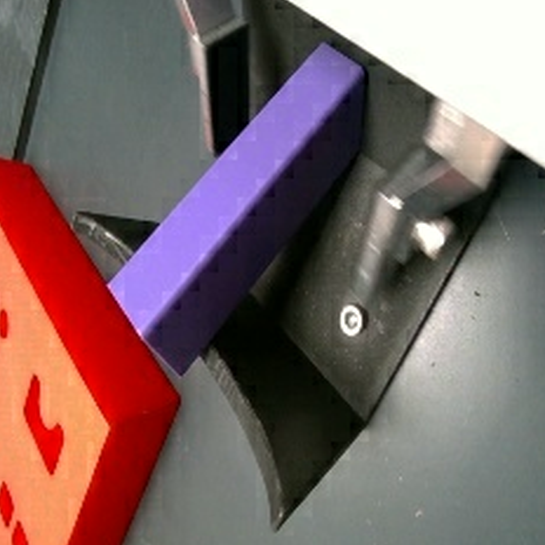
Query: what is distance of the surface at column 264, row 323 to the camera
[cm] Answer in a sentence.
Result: The surface at column 264, row 323 lies at roughly 17.0 cm from the camera.
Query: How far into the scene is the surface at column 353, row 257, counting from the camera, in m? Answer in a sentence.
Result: The surface at column 353, row 257 appears at a camera distance of 0.158 m.
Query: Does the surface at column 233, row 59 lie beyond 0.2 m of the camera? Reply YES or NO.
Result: NO
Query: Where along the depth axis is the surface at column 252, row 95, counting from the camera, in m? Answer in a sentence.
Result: The camera sees the surface at column 252, row 95 at a depth of 0.186 m.
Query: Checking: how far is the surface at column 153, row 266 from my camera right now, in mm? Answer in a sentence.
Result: From where the picture was taken, the surface at column 153, row 266 is about 112 mm away.
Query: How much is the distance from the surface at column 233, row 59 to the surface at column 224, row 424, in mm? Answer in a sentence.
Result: A string stretched from the surface at column 233, row 59 to the surface at column 224, row 424 would measure 140 mm.
